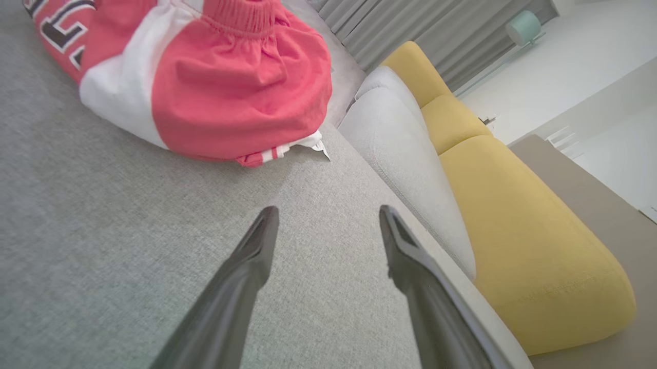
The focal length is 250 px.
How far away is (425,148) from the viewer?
3.642 feet

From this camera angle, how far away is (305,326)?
0.563 ft

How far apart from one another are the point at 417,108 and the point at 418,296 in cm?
224.2

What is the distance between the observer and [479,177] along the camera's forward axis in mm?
1209

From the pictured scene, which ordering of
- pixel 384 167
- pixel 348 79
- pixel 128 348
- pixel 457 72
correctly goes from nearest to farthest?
pixel 128 348, pixel 384 167, pixel 348 79, pixel 457 72

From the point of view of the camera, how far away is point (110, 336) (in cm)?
10.6

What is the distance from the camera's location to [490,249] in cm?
86.6

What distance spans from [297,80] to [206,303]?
158mm

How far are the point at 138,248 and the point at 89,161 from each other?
55 mm

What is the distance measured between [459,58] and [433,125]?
1803 mm

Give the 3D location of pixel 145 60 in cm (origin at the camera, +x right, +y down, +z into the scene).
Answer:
(-8.2, -6.1, 10.9)

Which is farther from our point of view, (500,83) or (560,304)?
(500,83)

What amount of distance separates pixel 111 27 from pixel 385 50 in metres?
3.698

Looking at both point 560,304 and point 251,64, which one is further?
point 560,304

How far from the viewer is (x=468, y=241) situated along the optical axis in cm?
82.5

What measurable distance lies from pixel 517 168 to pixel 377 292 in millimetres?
1215

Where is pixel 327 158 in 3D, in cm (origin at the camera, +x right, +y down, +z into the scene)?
(-0.1, -4.7, 31.5)

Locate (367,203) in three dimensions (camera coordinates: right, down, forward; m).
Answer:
(0.051, 0.009, 0.330)

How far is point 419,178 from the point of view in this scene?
0.731 metres

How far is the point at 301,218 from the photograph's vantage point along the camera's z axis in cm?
22.0

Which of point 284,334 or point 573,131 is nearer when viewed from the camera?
point 284,334

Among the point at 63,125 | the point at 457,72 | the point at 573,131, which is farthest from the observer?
the point at 457,72

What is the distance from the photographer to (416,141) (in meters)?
1.010
